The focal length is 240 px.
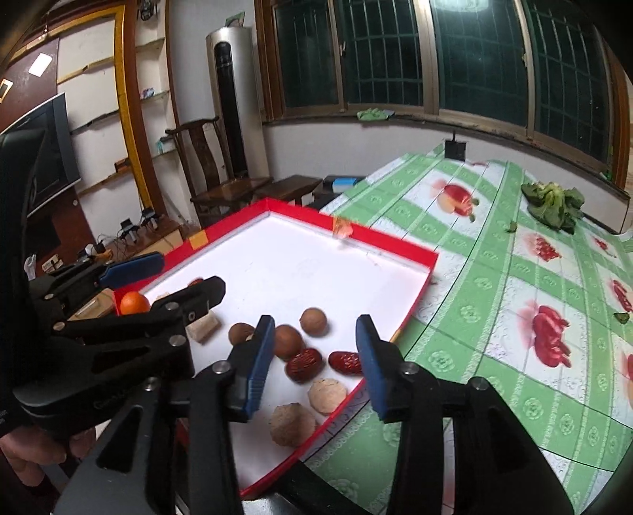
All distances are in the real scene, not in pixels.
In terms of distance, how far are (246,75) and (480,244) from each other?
5.947 ft

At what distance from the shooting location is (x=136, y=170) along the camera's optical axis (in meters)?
1.314

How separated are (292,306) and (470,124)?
1402mm

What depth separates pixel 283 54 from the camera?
1.439 meters

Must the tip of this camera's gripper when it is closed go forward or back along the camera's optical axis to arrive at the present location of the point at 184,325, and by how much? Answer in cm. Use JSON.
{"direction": "back", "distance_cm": 3.3}

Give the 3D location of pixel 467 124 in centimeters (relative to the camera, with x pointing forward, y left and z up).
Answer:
(97.4, -84.3, 74.9)

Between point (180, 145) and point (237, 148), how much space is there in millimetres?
453

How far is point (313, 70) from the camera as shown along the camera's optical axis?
142.1 cm

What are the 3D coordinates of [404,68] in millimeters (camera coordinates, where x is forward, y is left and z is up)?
(1117, -583, 1242)

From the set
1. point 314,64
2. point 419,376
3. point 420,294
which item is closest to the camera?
point 419,376

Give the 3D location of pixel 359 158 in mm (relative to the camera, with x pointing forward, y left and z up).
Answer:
(1483, -301, 678)

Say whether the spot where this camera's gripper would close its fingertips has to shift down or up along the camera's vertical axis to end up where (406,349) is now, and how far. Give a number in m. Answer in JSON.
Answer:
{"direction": "down", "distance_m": 0.034}

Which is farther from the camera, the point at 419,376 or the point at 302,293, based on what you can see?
the point at 302,293

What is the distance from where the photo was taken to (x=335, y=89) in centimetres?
141.5

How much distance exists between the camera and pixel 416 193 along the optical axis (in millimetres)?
361

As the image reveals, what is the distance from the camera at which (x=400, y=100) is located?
4.156ft

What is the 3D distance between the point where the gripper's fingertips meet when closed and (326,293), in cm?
9.6

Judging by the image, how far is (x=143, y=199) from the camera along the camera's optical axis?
4.708 ft

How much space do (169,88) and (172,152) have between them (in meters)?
0.516

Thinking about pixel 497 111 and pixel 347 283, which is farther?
pixel 497 111

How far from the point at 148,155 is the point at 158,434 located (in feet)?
6.174

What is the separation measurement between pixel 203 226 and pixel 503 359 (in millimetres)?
1730

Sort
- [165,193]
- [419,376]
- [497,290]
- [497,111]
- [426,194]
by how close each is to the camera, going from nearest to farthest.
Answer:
[419,376]
[497,290]
[426,194]
[497,111]
[165,193]

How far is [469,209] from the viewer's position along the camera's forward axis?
341 millimetres

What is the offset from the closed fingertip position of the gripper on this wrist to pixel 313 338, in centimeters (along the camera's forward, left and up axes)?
(5.3, 0.1, -2.3)

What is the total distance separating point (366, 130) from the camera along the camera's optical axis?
4.422 feet

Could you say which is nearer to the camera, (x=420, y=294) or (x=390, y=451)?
(x=390, y=451)
